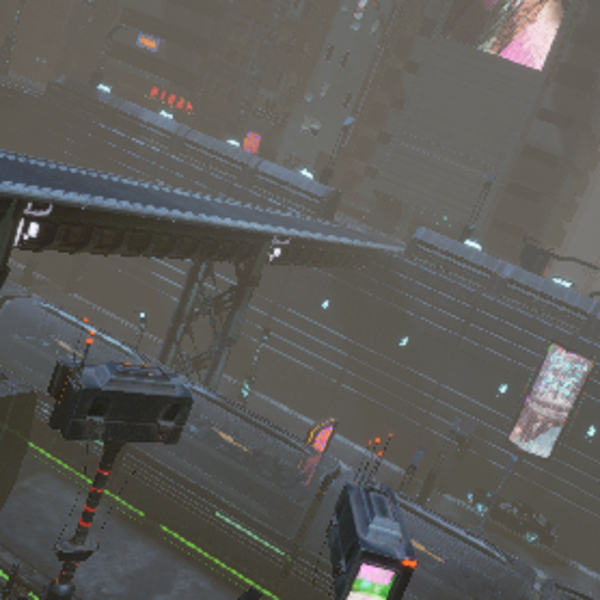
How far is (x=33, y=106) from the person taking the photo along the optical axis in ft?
177

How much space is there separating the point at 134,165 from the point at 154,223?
28.7 meters

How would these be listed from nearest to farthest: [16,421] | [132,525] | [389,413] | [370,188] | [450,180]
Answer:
[16,421]
[132,525]
[389,413]
[450,180]
[370,188]

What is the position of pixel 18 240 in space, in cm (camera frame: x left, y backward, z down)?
(734, -1967, -156)

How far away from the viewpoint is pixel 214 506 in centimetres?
2717

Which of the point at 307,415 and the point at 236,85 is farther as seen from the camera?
the point at 236,85

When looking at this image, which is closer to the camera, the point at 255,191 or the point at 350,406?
the point at 350,406

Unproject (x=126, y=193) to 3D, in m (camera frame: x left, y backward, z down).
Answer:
(5.43, -23.39, -3.43)

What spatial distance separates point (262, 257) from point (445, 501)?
1888 centimetres

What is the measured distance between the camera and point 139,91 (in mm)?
65135

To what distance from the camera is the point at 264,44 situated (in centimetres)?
5716

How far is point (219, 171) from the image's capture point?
47593 millimetres

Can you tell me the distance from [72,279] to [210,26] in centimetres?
2401

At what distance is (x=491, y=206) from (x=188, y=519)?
3362cm

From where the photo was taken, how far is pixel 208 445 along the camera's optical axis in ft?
94.2

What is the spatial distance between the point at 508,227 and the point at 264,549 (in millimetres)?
35452

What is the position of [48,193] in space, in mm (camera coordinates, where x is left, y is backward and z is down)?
(6166, -18474, -2666)

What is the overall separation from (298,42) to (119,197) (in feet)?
140

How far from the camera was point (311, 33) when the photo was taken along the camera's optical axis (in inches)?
2395

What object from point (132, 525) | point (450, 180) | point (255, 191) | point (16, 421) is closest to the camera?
point (16, 421)

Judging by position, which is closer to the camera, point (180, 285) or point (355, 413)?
point (355, 413)

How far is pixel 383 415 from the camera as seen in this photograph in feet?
139

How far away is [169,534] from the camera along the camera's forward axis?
29181 mm
